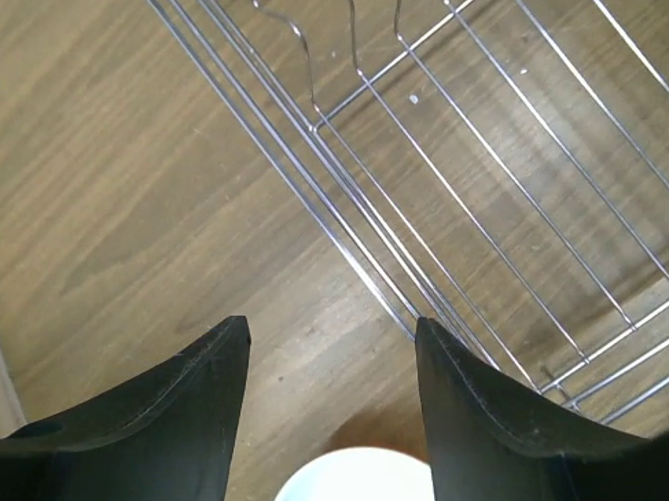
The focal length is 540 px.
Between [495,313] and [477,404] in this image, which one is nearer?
[477,404]

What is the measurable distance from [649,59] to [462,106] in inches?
4.20

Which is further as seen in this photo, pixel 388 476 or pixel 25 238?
pixel 25 238

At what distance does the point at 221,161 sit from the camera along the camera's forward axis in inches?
13.75

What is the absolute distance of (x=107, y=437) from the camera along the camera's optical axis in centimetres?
7.1

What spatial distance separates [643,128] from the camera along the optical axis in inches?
11.77

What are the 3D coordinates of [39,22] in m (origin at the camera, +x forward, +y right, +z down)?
(0.375, -0.202, -0.156)

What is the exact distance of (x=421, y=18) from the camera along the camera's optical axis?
1.061 feet

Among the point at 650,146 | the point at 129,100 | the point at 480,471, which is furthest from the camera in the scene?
the point at 129,100

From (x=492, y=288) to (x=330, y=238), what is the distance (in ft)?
0.337

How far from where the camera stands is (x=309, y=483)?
0.291 metres

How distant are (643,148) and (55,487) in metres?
0.329

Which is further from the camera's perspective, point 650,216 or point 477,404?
point 650,216

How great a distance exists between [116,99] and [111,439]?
34.1 cm

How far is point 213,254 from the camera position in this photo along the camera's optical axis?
0.351m

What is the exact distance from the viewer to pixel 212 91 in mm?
351

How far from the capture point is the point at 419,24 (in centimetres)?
32.4

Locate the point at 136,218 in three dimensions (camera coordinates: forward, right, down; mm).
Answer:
(361, -131, -21)

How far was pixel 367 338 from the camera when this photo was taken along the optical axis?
331 mm

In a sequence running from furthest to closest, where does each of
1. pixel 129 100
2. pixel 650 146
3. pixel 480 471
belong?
pixel 129 100
pixel 650 146
pixel 480 471

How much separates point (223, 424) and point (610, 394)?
26.4 centimetres

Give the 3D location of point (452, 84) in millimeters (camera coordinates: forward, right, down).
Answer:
(320, 71, -99)
